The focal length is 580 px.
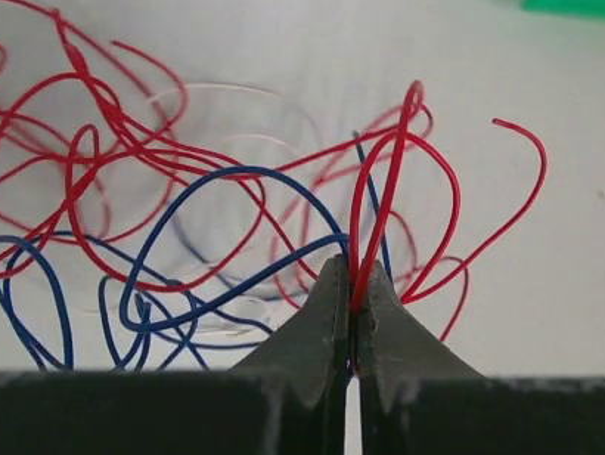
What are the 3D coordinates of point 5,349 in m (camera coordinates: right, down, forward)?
(-0.119, 0.049, 0.241)

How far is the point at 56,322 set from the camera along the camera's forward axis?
0.806 feet

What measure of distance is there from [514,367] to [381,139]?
0.546 feet

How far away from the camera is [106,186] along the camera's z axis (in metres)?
0.242

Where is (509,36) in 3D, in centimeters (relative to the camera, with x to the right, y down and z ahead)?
(11.1, -10.2, 28.8)

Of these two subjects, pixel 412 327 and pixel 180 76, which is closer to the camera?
pixel 412 327

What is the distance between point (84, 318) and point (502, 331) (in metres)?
0.220

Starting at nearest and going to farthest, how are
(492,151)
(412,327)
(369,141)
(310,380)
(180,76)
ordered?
(310,380), (412,327), (180,76), (369,141), (492,151)

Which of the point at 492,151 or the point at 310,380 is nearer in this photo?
the point at 310,380

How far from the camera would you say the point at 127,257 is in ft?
0.817

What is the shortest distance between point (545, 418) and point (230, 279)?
239 millimetres

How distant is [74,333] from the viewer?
0.814 ft

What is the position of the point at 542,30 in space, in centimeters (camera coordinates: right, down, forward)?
(13.1, -10.8, 29.4)

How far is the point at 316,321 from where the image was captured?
0.099 meters

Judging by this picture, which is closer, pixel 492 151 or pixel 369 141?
pixel 369 141

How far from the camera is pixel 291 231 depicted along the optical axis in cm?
27.0

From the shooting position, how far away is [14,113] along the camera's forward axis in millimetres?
226

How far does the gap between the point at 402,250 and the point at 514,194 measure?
75 millimetres

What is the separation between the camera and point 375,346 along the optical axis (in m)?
0.087

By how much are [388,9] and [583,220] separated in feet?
0.571

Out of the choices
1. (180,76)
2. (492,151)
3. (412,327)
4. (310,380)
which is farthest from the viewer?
(492,151)

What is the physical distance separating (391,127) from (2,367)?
199 millimetres

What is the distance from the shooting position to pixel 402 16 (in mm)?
268
